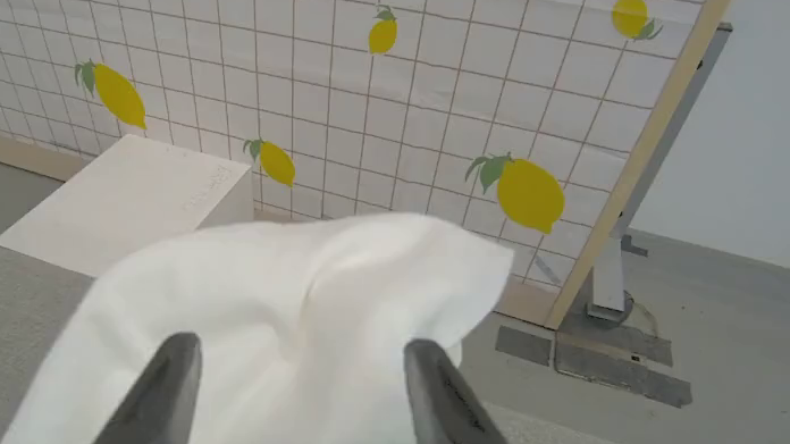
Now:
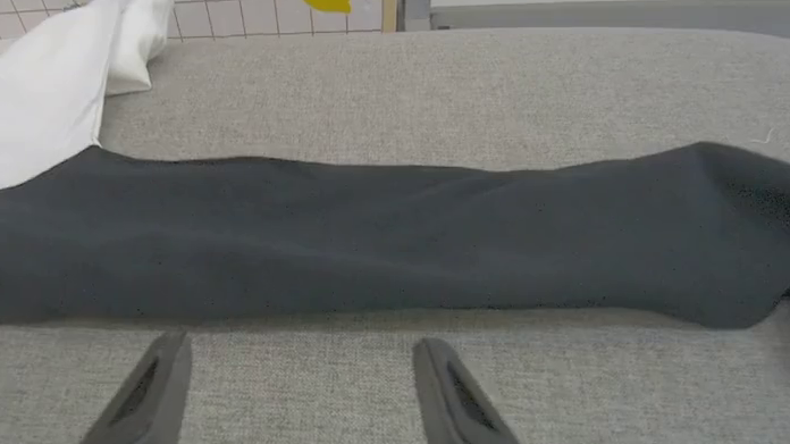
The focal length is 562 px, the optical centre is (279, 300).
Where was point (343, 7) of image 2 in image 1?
[543, 227]
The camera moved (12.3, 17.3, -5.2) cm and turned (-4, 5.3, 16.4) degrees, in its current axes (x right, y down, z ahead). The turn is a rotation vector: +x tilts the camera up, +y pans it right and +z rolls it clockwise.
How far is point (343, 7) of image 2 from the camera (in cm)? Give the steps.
In image 1: (543, 227)
Lens distortion: small
Corrected for the turn = (543, 227) rotated by (4, -5.3, -16.4) degrees = (451, 127)
Disparity in y = 127 - 7 = 120 px
Pixels from centre = 127 - 300 = -173 px
Depth = (focal length × move down - pixels from centre × move ahead) / disparity = (562 × 17.3 - (-173) × (-5.2)) / 120 = (9722.6 - 899.6) / 120 = 8823 / 120 = 73.5 cm
